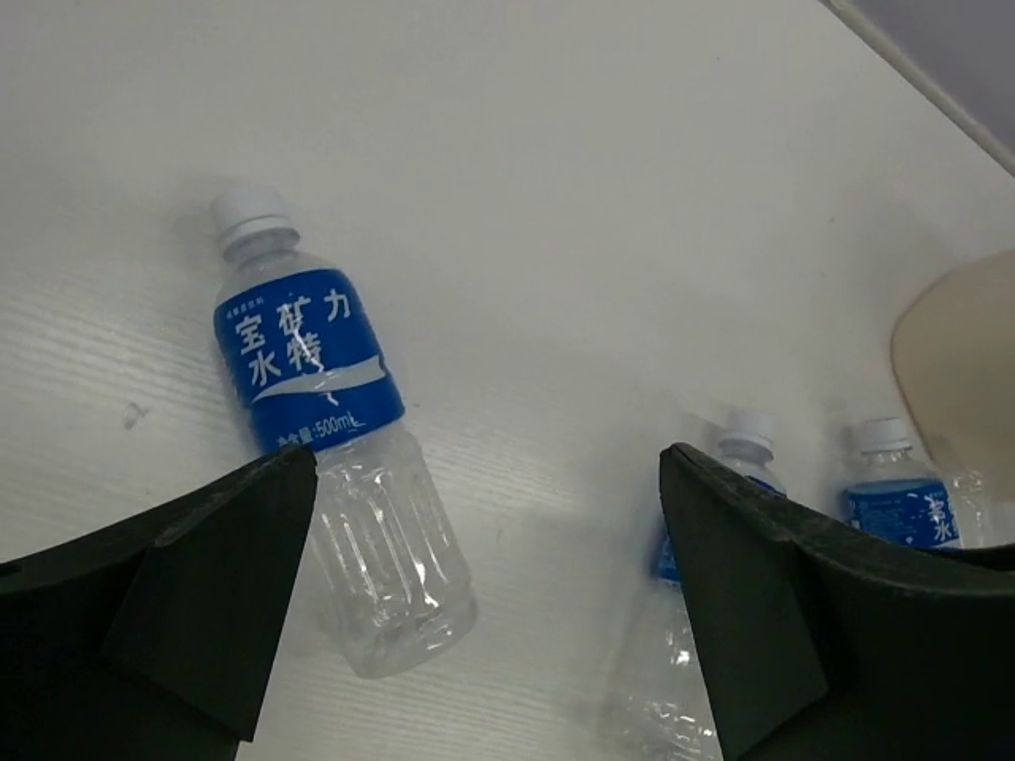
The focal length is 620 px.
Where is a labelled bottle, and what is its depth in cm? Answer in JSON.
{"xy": [297, 341], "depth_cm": 24.4}
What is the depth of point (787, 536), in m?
0.088
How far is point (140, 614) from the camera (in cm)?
8.1
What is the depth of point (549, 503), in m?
0.347
